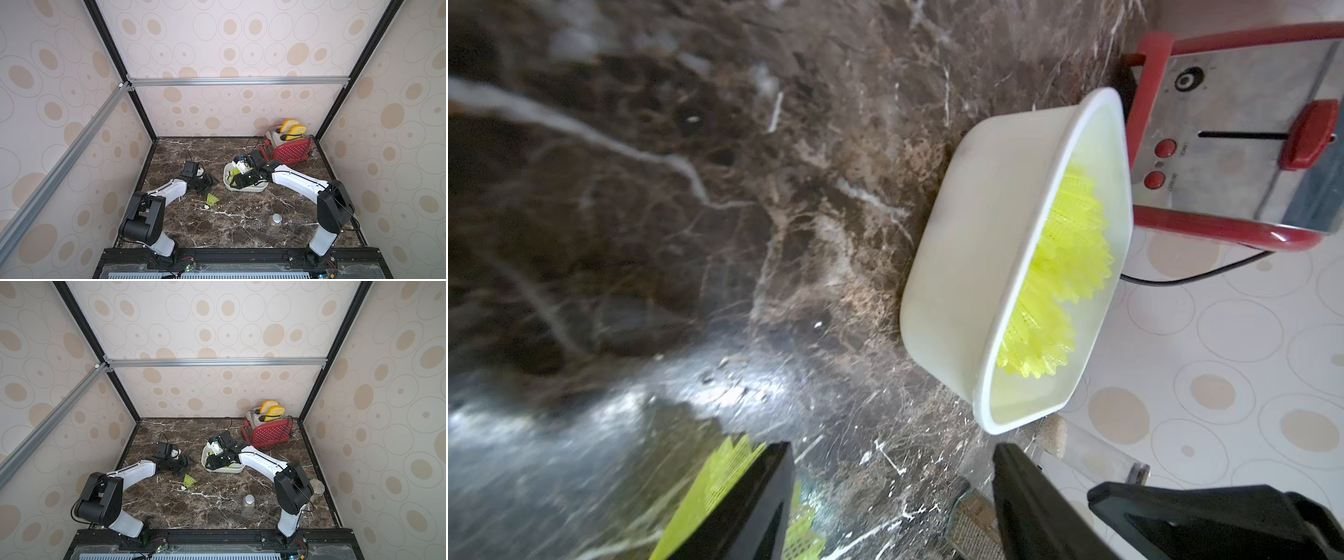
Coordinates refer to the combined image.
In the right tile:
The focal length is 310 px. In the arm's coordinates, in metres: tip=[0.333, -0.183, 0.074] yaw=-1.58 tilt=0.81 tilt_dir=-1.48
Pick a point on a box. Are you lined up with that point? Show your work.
Box: at (962, 244)
Where the gripper would land if lowered vertically: (786, 364)
Offset right in the image ≈ 0.075 m
Offset up in the image ≈ 0.042 m
Image right, in the arm's axes = (cos(yaw), sin(yaw)) = (cos(-1.58), sin(-1.58)) = (-0.009, -1.000)
Image up, in the arm's axes = (-sin(yaw), cos(yaw)) = (1.000, -0.009)
Move = offset right · image right + offset up · image up = 0.075 · (-0.009, -1.000) + 0.042 · (1.000, -0.009) = (0.041, -0.075) m
Target = tip + move = (0.333, -0.183) + (0.041, -0.075) = (0.374, -0.258) m
Length of the move = √(0.041² + (-0.075)²) = 0.085 m
Lined up (within 0.02 m)? 0.085 ≥ 0.02, so no
